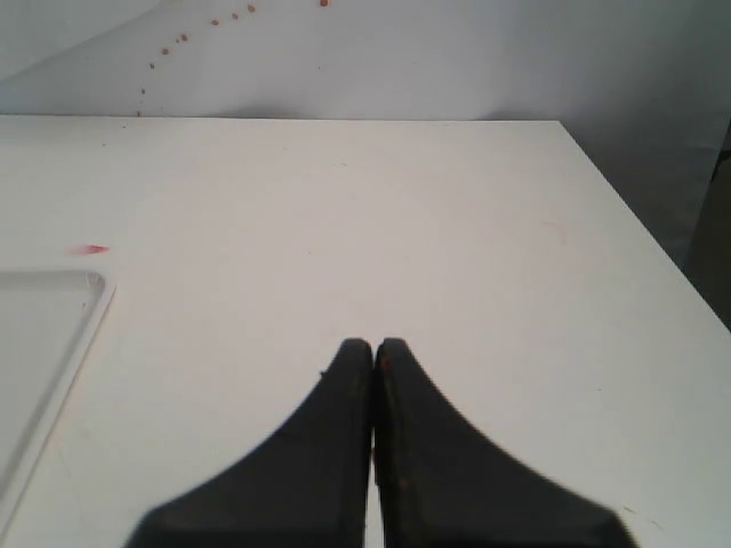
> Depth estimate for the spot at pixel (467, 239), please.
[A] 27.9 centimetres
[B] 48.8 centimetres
B
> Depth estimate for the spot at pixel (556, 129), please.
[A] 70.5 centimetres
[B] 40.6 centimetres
A
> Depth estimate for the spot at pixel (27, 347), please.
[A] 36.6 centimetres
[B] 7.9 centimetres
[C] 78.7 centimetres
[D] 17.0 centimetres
A
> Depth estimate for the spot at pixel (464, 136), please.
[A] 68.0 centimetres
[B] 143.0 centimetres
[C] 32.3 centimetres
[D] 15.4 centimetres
A
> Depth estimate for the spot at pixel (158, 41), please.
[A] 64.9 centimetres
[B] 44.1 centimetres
A
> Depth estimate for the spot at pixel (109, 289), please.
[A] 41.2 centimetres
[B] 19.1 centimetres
A
